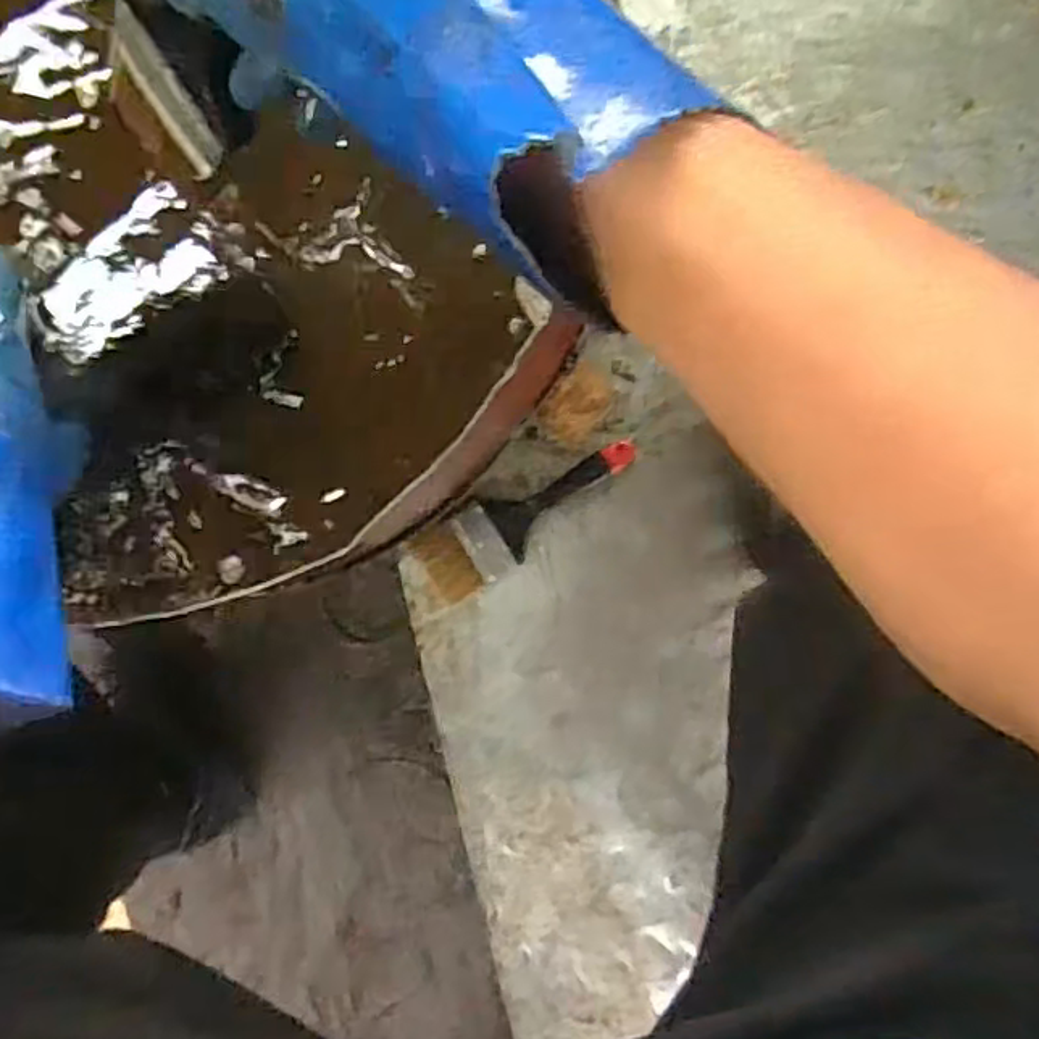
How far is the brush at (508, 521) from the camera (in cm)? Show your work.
Edge pixels: (408, 549), (636, 448)
Real size parallel to the image plane: about 21.0 cm
Size in pixels = sqrt((636 - 408)^2 + (549 - 448)^2) = 249 px
Focal length: about 920 px
Depth = focal length * real size / size in pixels = 920 * 21.0 / 249 = 77.6 cm
